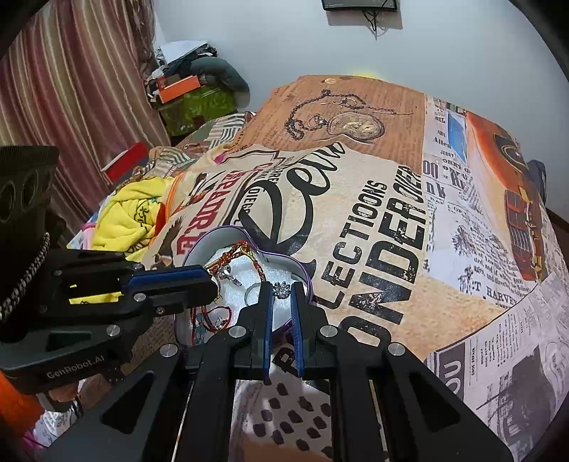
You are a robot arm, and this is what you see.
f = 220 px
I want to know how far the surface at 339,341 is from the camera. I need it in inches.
2.8 in from the camera.
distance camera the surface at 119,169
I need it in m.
0.900 m or so.
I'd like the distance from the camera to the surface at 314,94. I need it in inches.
Looks like 19.0 in.
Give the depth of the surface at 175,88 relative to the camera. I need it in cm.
Maybe 108.6 cm.
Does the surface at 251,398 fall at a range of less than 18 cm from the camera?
yes
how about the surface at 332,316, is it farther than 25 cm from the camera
no
